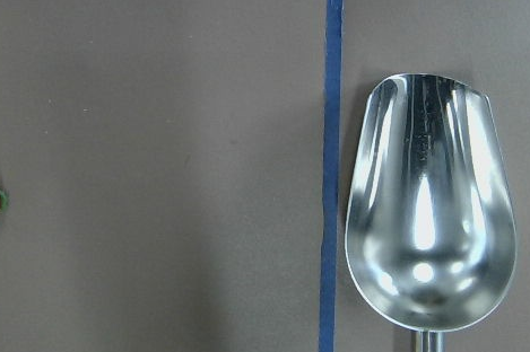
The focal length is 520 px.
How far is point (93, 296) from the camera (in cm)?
35.2
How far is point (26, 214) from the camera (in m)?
0.346
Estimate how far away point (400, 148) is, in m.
0.320
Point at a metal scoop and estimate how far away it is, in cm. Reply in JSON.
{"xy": [429, 231], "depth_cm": 31.9}
